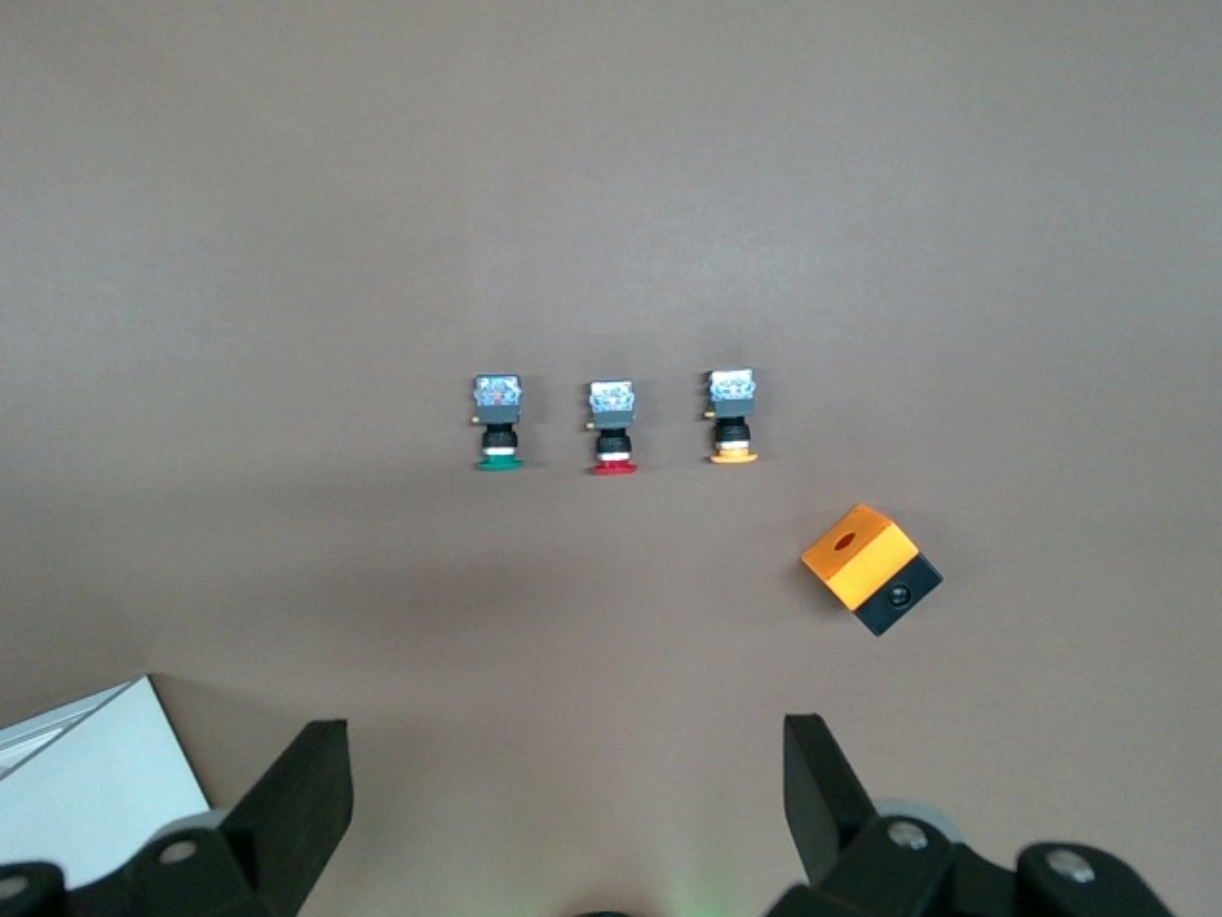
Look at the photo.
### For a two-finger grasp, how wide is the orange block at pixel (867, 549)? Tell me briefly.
About 7.0cm.

